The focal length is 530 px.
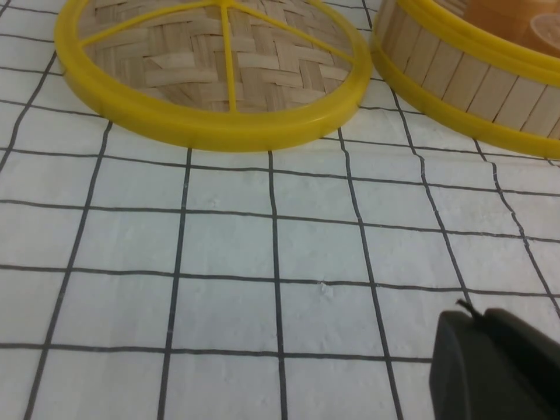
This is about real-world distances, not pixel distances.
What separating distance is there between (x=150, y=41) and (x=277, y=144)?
0.104 m

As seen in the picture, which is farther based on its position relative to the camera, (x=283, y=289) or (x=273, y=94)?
(x=273, y=94)

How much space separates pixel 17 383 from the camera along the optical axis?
19.6cm

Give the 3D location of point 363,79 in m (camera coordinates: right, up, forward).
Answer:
(0.058, 0.091, 0.369)

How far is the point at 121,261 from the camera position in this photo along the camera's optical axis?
0.244 metres

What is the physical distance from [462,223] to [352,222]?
0.067 meters

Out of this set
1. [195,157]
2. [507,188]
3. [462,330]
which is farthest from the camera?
[507,188]

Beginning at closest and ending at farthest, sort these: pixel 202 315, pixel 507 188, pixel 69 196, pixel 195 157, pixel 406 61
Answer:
1. pixel 202 315
2. pixel 69 196
3. pixel 195 157
4. pixel 507 188
5. pixel 406 61

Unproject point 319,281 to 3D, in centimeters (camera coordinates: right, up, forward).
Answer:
(1.9, -3.5, 25.7)

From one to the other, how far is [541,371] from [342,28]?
354 millimetres

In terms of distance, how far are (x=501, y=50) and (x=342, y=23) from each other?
128 mm

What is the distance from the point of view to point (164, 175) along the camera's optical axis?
28.9cm

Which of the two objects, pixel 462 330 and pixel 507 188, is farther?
pixel 507 188

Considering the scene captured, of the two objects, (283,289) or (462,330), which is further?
(283,289)

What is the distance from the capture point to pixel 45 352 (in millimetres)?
207

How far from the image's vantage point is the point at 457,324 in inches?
4.22

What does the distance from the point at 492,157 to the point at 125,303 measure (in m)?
0.257

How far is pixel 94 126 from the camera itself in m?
0.307

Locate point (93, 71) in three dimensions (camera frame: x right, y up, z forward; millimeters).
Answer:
(-110, 82, 311)

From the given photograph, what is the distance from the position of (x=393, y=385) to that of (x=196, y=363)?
0.275 ft

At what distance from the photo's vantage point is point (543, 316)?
267mm

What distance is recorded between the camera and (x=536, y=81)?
0.333m

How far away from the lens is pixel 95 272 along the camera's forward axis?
23.7cm
